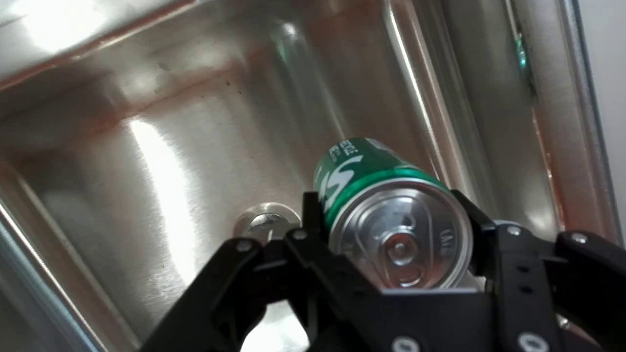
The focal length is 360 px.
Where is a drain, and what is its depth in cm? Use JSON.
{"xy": [266, 217], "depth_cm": 30.6}
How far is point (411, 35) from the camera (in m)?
0.265
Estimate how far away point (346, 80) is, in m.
0.281
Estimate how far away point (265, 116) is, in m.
0.285
